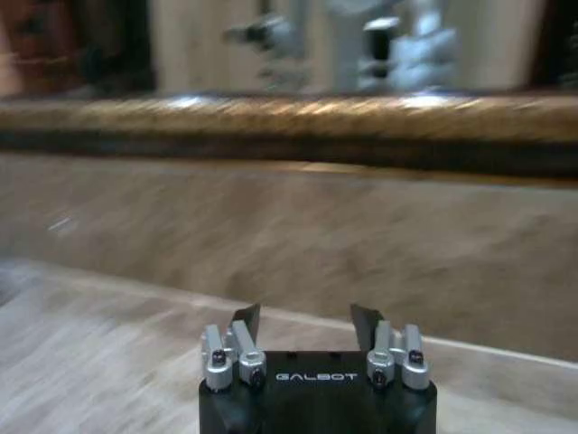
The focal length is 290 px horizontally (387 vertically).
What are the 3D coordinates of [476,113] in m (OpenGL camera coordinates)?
(0.138, 0.061, -0.216)

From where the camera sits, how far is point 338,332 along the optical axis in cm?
31.0

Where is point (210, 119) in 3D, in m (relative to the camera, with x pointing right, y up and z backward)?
(-0.074, 0.071, -0.271)

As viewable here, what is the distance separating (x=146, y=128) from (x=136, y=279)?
0.528ft

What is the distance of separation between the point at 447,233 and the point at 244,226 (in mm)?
196

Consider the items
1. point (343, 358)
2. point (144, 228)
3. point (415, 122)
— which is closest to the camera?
point (343, 358)

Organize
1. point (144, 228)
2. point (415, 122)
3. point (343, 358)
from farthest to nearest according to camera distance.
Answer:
point (144, 228) > point (415, 122) > point (343, 358)

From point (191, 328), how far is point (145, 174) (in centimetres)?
13.8

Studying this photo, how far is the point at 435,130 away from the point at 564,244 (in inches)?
5.14

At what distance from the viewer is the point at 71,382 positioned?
0.916ft

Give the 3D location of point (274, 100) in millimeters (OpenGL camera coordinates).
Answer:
(-15, 82, -261)

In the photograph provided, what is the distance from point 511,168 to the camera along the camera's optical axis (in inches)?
9.12

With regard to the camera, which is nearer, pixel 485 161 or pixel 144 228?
pixel 485 161

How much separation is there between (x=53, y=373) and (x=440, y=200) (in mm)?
387

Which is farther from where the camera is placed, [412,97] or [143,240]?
[143,240]

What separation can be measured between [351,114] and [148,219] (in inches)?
9.78

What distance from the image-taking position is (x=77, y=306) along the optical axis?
14.25 inches

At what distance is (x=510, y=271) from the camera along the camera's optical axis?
0.841 ft

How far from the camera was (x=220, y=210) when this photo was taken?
1.030 ft

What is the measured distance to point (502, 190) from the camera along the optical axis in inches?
9.44

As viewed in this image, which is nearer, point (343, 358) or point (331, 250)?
point (343, 358)

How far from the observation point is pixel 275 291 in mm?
327

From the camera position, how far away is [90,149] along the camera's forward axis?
0.33 metres
